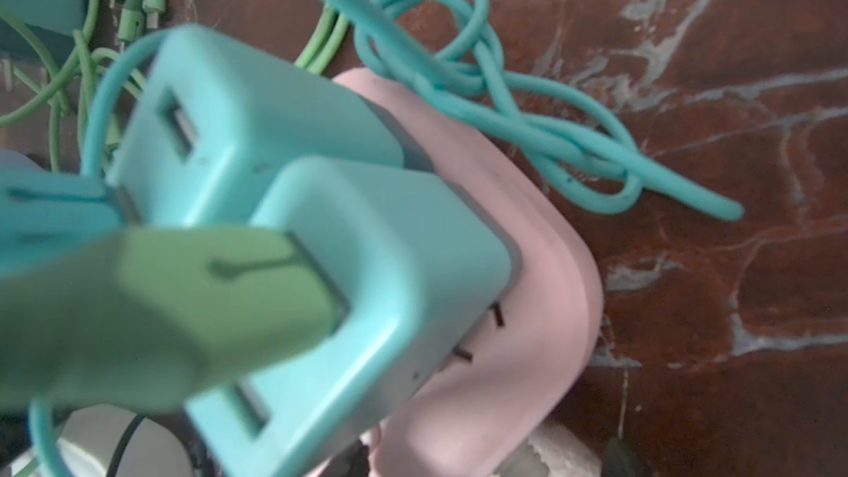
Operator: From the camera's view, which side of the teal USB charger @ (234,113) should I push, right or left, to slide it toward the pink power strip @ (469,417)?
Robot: Left
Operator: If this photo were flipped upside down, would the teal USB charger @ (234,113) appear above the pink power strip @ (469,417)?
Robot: No
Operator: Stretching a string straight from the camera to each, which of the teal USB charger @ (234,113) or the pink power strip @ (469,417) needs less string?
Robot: The teal USB charger
